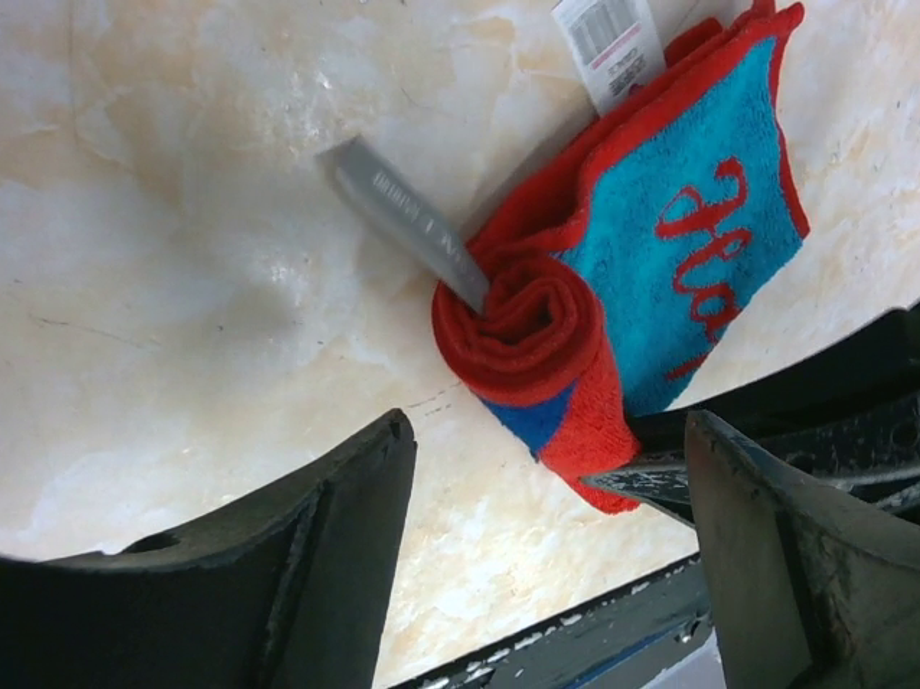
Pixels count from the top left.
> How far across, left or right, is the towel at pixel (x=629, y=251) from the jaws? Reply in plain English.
Centering the tool tip on the towel at pixel (x=629, y=251) calls for a sideways translation of 2.7 cm right.
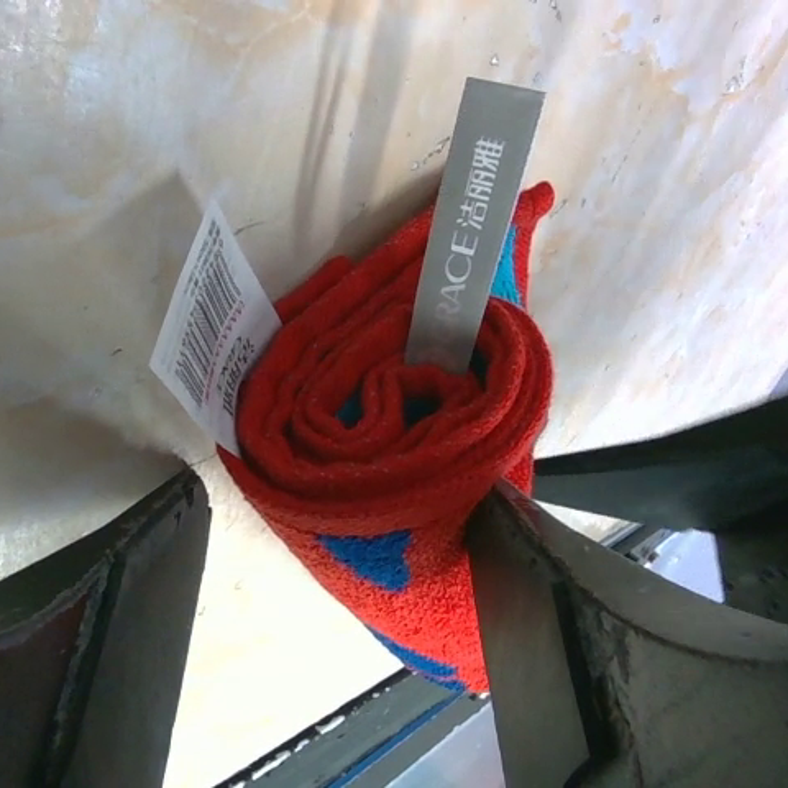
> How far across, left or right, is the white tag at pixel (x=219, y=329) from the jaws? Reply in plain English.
Centering the tool tip on the white tag at pixel (x=219, y=329) calls for a sideways translation of 2.0 cm left.
